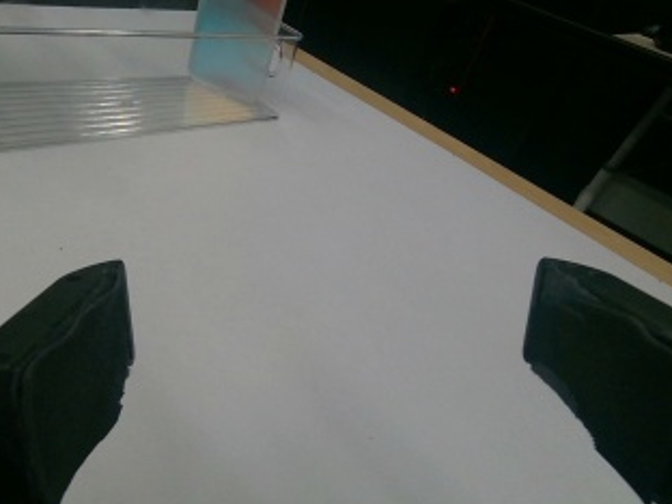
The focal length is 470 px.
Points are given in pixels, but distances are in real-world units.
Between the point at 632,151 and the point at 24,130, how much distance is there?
5.260 ft

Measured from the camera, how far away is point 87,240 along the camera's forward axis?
0.234 meters

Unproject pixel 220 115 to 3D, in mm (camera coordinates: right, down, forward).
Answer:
(-99, -117, 392)

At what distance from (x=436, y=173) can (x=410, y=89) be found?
1.273 metres

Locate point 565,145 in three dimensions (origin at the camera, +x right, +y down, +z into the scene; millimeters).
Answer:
(758, -356, 1640)

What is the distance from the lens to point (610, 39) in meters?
0.950

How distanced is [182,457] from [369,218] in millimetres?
213

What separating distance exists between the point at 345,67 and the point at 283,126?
126.1 centimetres

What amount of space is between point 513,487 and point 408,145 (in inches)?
12.79

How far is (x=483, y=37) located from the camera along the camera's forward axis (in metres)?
1.858

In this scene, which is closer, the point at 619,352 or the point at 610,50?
the point at 619,352

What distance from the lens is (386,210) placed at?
355mm

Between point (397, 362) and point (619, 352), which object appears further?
point (397, 362)

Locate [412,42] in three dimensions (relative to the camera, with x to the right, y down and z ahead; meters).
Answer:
(0.237, -0.663, 1.505)

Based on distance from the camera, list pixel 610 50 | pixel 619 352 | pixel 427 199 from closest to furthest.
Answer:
pixel 619 352 → pixel 427 199 → pixel 610 50

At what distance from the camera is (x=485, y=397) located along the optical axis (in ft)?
0.793

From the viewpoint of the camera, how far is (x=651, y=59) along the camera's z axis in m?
0.943

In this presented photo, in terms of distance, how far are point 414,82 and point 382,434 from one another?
156.2cm

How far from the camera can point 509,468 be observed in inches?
8.41

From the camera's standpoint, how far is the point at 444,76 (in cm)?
195.0

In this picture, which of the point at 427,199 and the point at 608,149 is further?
the point at 608,149

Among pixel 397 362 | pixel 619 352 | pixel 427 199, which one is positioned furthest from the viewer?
pixel 427 199

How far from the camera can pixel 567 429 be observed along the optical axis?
24.3 centimetres
